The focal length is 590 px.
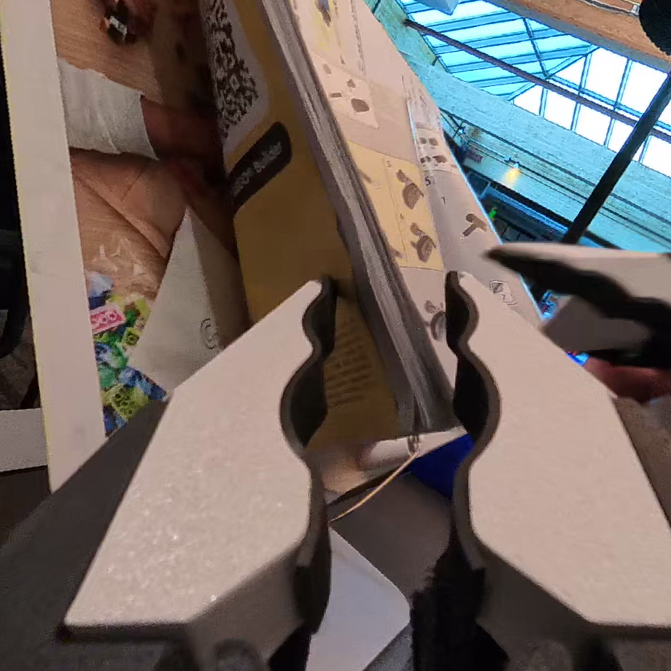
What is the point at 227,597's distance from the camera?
0.216 feet

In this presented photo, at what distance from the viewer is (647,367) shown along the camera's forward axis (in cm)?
22.1

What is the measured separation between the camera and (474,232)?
30.9cm

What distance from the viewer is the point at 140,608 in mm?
66

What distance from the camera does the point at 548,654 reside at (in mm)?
56

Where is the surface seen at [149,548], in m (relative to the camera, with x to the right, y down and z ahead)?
(-0.021, 0.026, 0.073)

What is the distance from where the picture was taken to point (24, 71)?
0.15 metres

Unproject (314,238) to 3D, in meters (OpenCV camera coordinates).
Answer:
(-0.004, -0.025, 0.154)

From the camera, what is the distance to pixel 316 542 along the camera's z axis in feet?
0.23

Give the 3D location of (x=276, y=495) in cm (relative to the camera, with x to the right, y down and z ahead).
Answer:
(-0.7, 2.1, 7.8)

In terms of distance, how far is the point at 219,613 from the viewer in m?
0.07

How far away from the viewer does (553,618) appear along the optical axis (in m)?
0.06

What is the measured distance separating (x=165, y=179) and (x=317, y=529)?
0.13m
